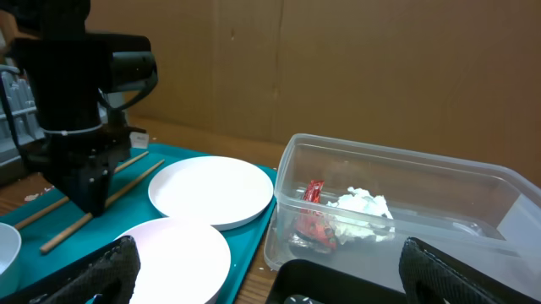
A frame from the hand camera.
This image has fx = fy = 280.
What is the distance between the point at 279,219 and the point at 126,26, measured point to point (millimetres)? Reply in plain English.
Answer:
Somewhere around 612 mm.
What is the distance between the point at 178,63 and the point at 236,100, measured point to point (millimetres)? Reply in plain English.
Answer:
Somewhere around 159 mm.
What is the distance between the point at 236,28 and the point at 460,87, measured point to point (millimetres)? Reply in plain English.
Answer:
Somewhere around 448 mm.
